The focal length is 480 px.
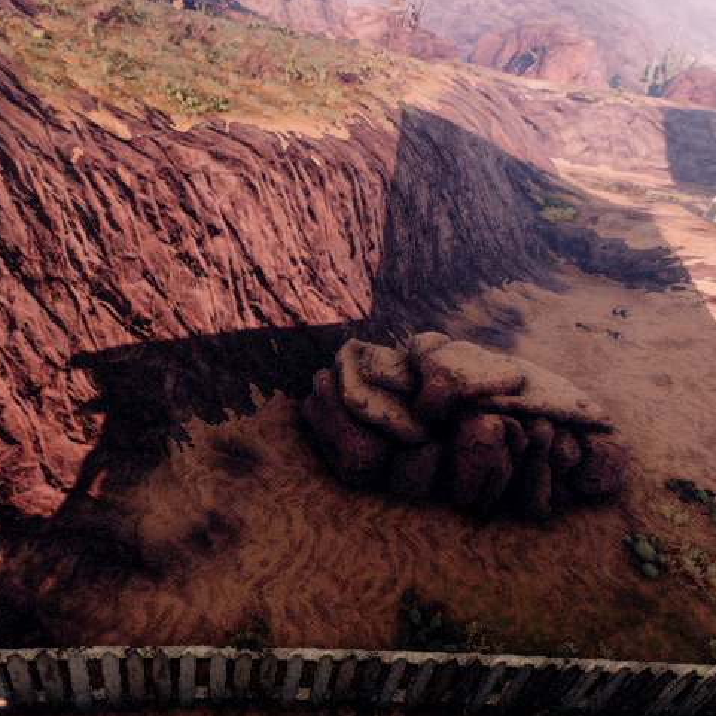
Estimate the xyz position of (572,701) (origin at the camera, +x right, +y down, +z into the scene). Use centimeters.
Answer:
(222, 361, 558)

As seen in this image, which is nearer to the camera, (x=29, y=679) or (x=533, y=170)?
(x=29, y=679)

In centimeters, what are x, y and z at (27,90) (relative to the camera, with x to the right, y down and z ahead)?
(-589, -477, 761)

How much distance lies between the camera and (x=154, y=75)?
9.97 m

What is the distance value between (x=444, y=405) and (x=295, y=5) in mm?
44609

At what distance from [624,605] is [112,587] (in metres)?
6.72

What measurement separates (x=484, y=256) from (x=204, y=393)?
1168cm

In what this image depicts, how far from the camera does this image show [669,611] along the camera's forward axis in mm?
7176

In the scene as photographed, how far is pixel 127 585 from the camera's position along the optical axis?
5784 mm

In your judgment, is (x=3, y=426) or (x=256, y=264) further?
(x=256, y=264)

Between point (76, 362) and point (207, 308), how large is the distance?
250 cm

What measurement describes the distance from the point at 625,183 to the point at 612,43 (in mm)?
49802

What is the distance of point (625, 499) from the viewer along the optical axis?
901cm

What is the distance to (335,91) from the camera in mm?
13307

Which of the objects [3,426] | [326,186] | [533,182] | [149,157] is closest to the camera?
[3,426]

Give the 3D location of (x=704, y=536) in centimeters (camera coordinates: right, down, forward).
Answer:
(554, 284, 855)

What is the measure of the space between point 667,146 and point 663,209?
17701mm

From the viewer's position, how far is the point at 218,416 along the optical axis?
8289mm

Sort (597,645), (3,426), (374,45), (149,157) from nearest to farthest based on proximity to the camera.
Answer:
(3,426)
(597,645)
(149,157)
(374,45)

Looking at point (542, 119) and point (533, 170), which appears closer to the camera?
point (533, 170)

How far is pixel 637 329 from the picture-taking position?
15.9m

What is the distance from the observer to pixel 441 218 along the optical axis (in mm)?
14767

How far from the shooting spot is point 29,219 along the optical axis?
6569 mm
